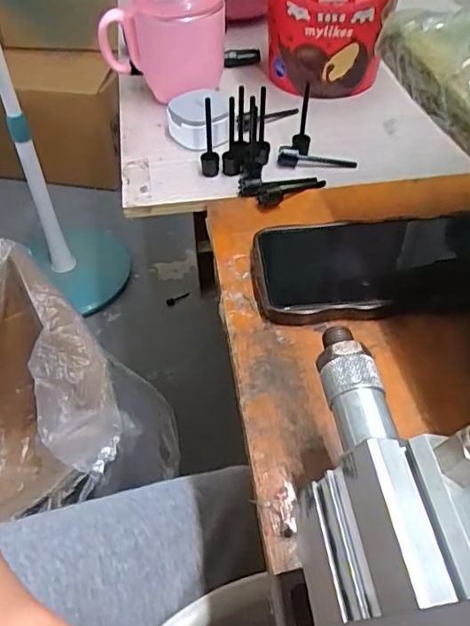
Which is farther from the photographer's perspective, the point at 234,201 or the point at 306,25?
the point at 306,25

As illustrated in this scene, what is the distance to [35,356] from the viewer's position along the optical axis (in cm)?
70.8

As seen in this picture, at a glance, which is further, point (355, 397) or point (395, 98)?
point (395, 98)

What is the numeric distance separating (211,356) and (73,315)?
0.52 m

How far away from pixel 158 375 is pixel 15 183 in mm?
854

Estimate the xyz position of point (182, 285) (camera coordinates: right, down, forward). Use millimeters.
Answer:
(-129, -65, 1325)

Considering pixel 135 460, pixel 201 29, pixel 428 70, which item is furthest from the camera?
pixel 135 460

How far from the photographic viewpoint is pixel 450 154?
46.0 cm

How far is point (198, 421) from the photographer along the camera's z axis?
1.16m

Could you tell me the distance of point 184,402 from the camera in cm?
116.5

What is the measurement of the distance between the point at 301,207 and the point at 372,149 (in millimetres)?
112

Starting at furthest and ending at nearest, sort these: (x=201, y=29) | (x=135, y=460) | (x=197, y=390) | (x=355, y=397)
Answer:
(x=197, y=390) → (x=135, y=460) → (x=201, y=29) → (x=355, y=397)

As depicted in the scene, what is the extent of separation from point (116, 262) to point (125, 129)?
3.406 ft

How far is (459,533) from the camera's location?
0.536ft

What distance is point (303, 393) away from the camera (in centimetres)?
30.7

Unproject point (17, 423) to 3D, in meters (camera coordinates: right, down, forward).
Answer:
(-0.388, 0.197, 0.964)

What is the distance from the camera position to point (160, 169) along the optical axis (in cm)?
45.1

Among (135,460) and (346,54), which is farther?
(135,460)

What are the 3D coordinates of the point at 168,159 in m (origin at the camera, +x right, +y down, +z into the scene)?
(-0.057, -0.130, 0.460)

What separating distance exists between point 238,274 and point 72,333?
40.0 centimetres

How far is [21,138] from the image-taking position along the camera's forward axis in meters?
1.09

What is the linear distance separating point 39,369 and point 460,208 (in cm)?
53.1

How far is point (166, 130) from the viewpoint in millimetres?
490
